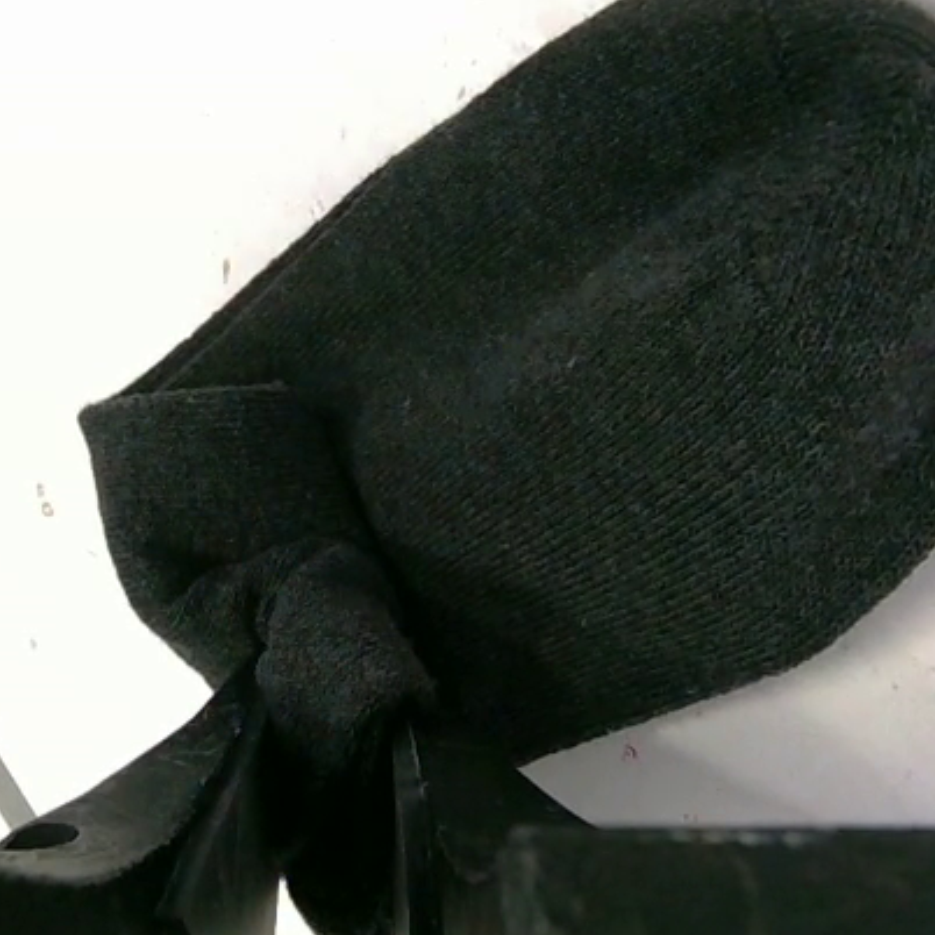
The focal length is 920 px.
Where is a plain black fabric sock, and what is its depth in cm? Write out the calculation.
Pixel: (624, 389)
Edges: (419, 143), (776, 671)
Size in the image = √((776 − 419)² + (671 − 143)²) = 637 px
True size ≈ 8.3 cm
Distance from the camera = focal length × true size / size in the image = 920 × 8.3 / 637 = 12.0 cm
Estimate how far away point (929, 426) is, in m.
0.096
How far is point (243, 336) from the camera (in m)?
0.148
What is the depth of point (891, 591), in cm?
10.4
